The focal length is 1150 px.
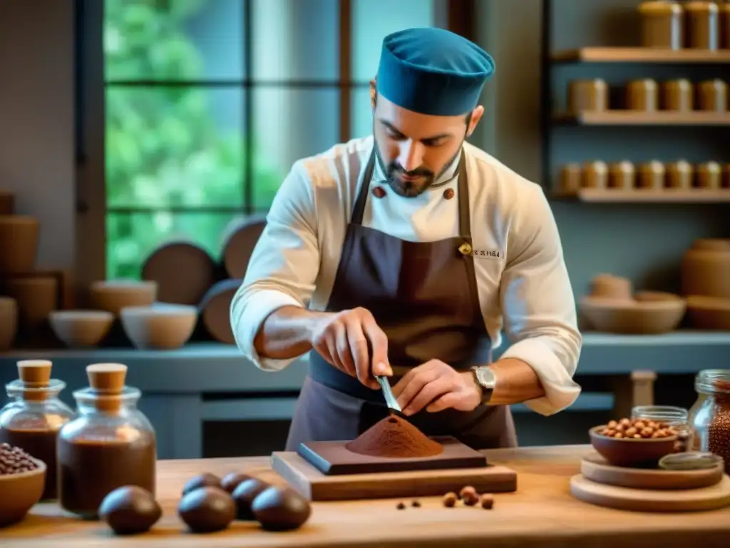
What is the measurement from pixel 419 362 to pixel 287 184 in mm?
528

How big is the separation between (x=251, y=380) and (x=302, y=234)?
1.47 m

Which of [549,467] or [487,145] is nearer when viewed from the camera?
[549,467]

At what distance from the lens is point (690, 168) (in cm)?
452

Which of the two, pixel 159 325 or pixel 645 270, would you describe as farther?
pixel 645 270

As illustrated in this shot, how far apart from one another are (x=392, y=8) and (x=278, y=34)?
0.49 meters

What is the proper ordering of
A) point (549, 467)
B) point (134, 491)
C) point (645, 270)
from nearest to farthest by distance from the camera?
point (134, 491)
point (549, 467)
point (645, 270)

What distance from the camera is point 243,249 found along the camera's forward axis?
434 centimetres

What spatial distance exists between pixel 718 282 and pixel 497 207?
2.16m

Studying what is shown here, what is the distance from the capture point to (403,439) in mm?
2117

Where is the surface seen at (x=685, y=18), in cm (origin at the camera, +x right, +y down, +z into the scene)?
(127, -101, 456)

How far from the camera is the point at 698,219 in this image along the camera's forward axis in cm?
485

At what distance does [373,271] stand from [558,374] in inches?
20.4

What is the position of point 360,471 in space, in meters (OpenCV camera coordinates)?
(-0.01, 0.35, 2.04)

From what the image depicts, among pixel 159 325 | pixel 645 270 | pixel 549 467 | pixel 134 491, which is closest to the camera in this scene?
pixel 134 491

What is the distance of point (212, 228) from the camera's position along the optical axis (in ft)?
15.5

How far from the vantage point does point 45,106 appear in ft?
14.4

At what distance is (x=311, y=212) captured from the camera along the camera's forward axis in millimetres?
2730

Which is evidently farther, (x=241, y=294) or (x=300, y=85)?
(x=300, y=85)

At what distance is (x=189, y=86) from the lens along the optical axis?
4660 millimetres

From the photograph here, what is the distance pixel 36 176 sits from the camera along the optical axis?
4383 mm

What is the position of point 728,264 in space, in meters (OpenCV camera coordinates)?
(1.43, -0.04, 4.54)

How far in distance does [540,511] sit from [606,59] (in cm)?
283
